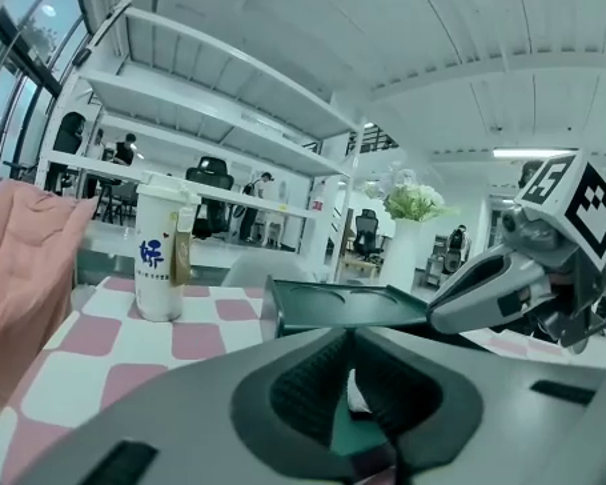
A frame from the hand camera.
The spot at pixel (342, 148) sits 78.7 inches from the camera.
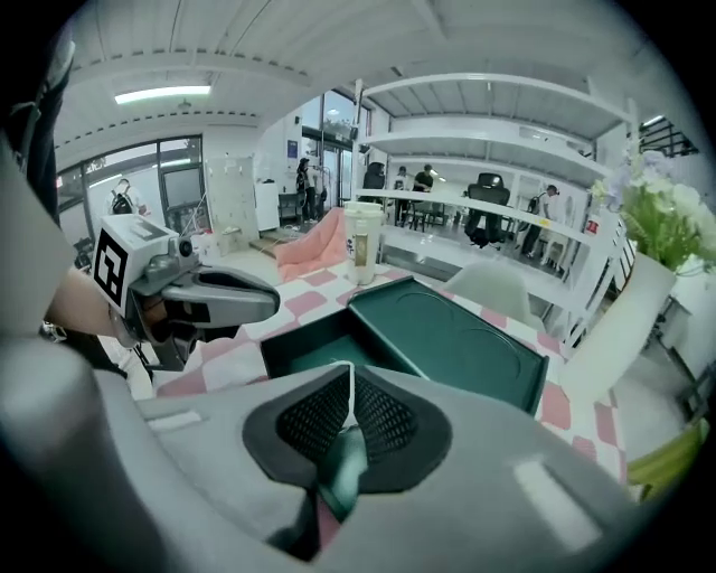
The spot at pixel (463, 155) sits 42.6 inches from the camera.
